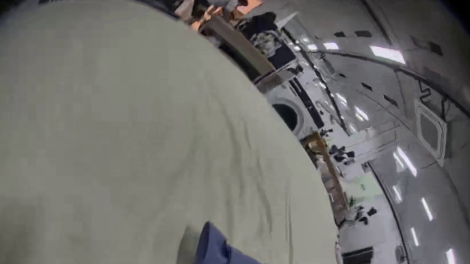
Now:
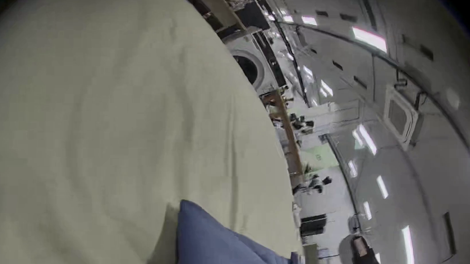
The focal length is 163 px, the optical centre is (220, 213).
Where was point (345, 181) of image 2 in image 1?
[391, 209]
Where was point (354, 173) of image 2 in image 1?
[398, 198]
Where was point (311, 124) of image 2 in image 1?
[352, 154]
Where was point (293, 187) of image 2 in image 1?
[338, 222]
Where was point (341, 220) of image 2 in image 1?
[388, 250]
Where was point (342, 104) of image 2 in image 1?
[378, 127]
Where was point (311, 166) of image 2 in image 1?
[355, 197]
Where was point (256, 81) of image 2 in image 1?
[296, 127]
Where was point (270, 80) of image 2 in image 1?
[309, 124]
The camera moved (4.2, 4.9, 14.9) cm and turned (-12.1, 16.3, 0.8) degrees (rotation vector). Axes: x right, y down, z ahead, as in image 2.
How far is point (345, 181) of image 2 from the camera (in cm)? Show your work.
In image 1: (391, 209)
Lens distortion: too large to triangulate
Estimated depth ≈ 547.1 cm
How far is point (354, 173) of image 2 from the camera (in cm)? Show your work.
In image 1: (398, 198)
Lens distortion: too large to triangulate
Estimated depth ≈ 546.9 cm
